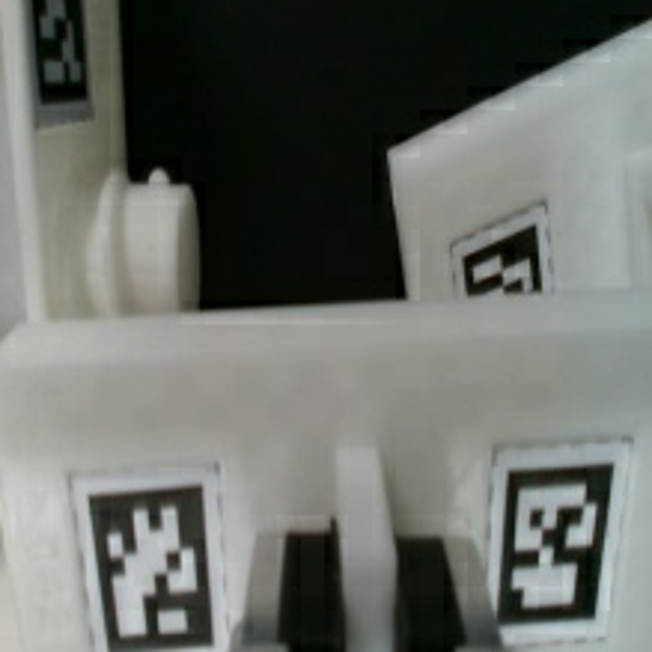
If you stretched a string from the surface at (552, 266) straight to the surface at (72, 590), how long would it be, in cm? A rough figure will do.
12 cm

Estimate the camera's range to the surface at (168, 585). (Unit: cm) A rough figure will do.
8 cm

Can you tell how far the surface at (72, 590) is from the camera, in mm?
78 mm

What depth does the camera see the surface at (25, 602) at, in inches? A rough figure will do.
3 in

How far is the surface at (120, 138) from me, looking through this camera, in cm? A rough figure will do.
14 cm

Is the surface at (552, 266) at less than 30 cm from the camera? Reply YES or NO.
YES

